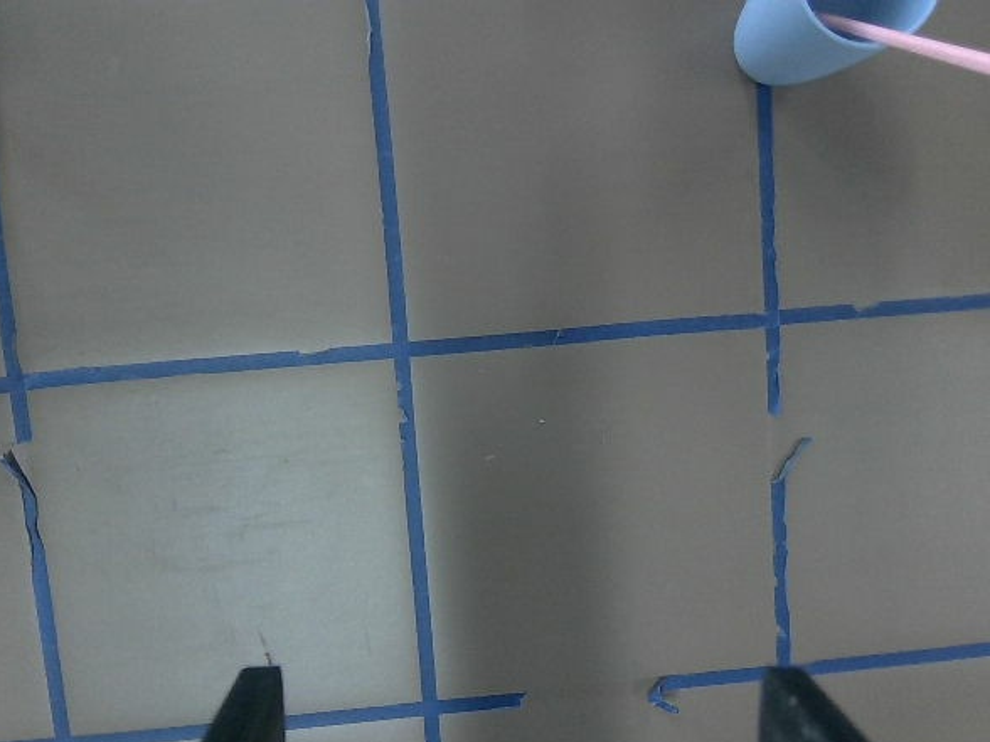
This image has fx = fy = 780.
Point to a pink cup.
I'd need a view that shows the pink cup, and this one doesn't.

